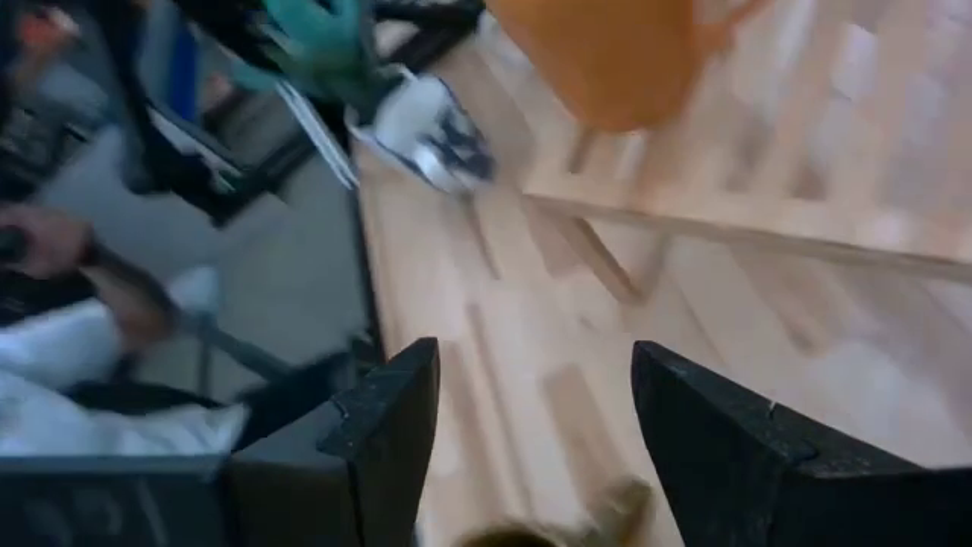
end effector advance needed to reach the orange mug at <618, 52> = 5.1in
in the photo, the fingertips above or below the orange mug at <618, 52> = below
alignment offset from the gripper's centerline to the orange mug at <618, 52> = 1.6in right and 2.8in up
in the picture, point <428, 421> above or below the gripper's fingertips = below
